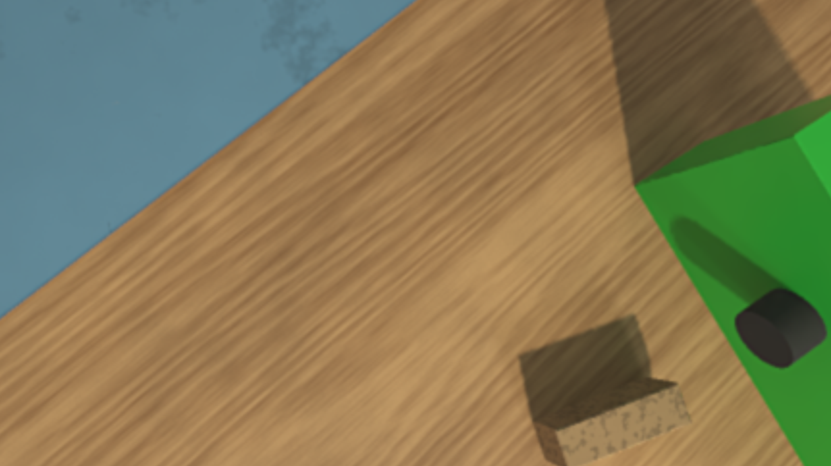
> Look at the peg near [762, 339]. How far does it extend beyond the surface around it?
17 mm
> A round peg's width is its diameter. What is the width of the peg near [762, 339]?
25 mm
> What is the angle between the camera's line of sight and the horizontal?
76 degrees
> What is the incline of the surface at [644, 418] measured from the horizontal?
0 degrees
